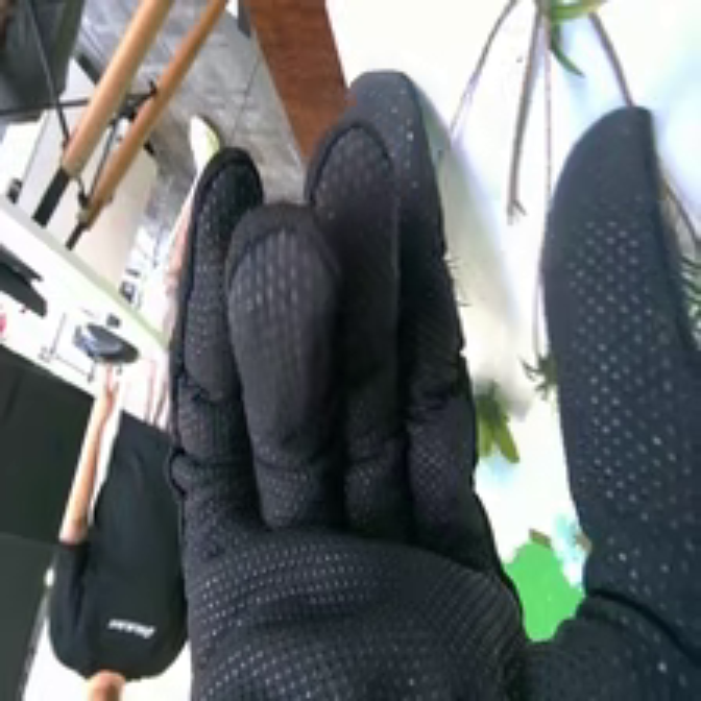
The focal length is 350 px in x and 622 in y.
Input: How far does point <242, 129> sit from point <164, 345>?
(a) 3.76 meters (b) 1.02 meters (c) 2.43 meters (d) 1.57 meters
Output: (b) 1.02 meters
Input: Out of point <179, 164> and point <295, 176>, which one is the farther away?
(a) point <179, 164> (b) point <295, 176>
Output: (a) point <179, 164>
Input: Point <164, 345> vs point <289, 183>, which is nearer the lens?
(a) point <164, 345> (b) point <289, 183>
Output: (a) point <164, 345>
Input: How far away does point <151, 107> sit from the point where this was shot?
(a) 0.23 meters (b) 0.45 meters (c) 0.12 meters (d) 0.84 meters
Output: (d) 0.84 meters
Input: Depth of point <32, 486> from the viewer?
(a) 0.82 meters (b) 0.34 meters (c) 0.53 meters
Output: (c) 0.53 meters
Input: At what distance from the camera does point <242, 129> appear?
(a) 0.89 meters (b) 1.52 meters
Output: (b) 1.52 meters
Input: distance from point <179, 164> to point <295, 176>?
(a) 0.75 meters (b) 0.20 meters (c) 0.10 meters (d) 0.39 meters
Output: (a) 0.75 meters
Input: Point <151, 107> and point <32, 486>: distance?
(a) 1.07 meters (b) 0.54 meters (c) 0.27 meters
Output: (b) 0.54 meters
